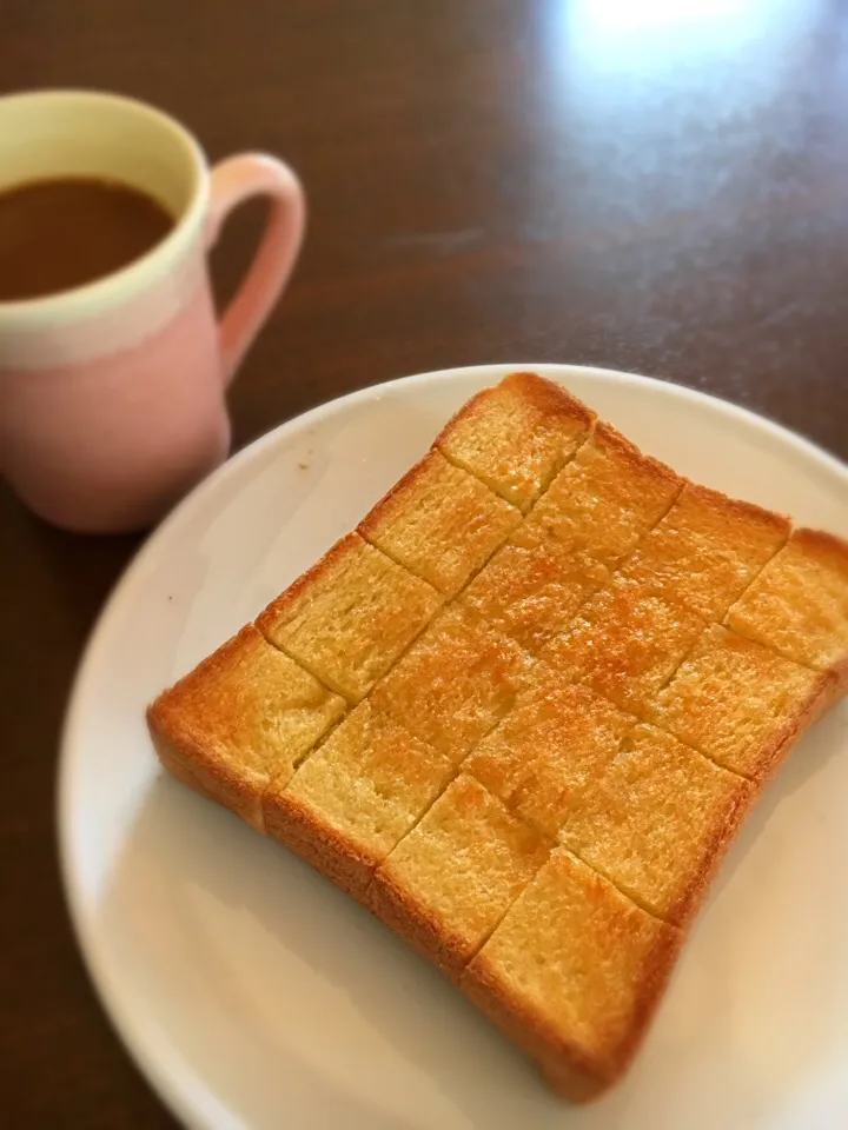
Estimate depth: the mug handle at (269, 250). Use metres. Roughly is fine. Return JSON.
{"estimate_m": 0.35}
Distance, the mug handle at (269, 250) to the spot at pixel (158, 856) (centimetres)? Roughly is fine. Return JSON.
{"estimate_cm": 14}
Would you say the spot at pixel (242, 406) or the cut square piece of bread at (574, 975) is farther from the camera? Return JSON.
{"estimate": "spot at pixel (242, 406)"}
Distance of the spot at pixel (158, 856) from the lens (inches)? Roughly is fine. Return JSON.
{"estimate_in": 12}
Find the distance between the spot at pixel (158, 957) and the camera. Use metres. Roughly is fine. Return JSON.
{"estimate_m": 0.30}
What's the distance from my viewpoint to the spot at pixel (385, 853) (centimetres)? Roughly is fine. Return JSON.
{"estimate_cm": 30}
